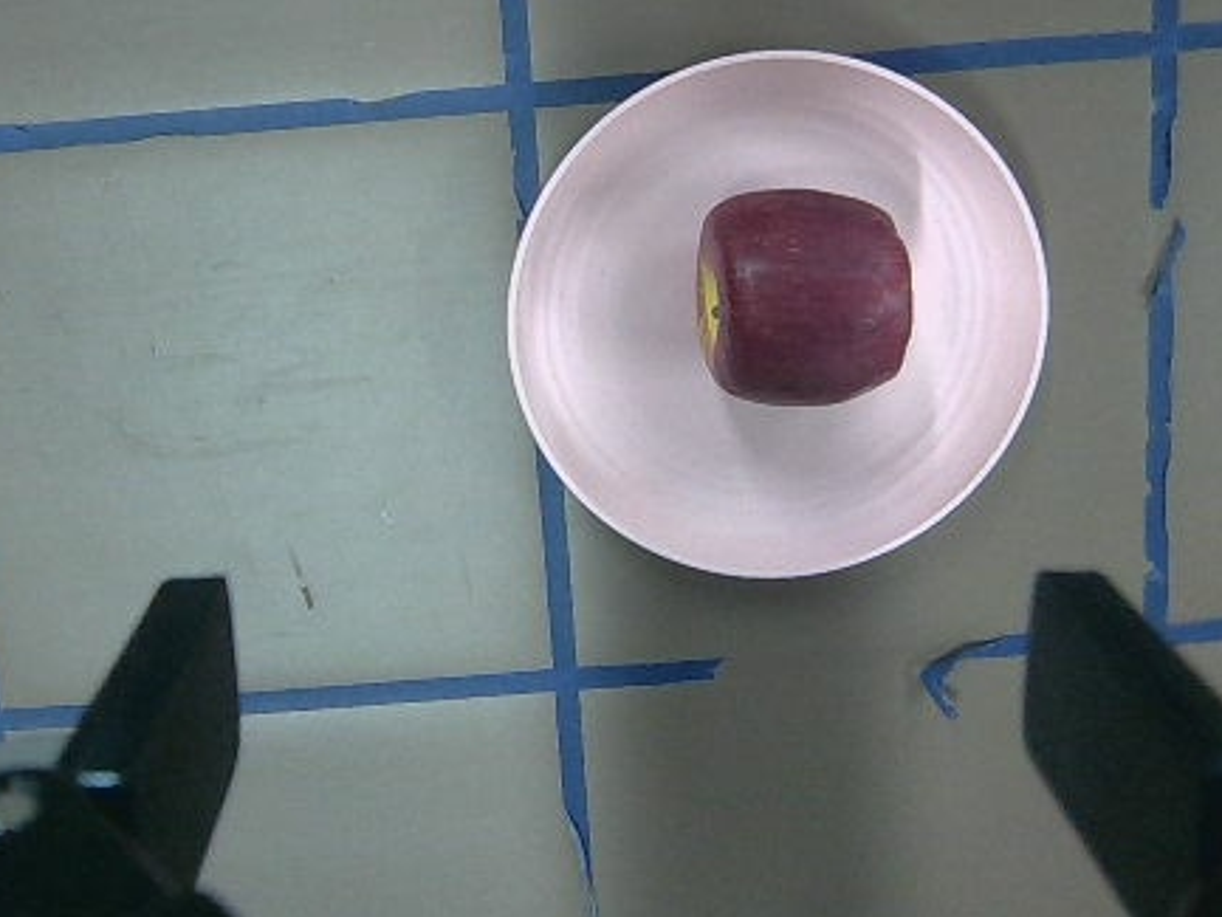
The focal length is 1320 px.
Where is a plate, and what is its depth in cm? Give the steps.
Pixel: (726, 486)
Endpoints: (587, 505), (970, 121)
Apparent span = √((970 − 587)² + (505 − 121)²) = 542 px
Real span ≈ 19.7 cm
Depth = focal length × real span ÷ apparent span = 1320 × 19.7 ÷ 542 = 48.0 cm
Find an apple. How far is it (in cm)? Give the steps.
Pixel: (802, 269)
Endpoints: (804, 190), (804, 404)
Apparent span = 404 − 190 = 214 px
Real span ≈ 7.2 cm
Depth = focal length × real span ÷ apparent span = 1320 × 7.2 ÷ 214 = 44.4 cm
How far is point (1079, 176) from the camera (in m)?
0.500
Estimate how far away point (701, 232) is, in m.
0.482
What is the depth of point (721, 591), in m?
0.534
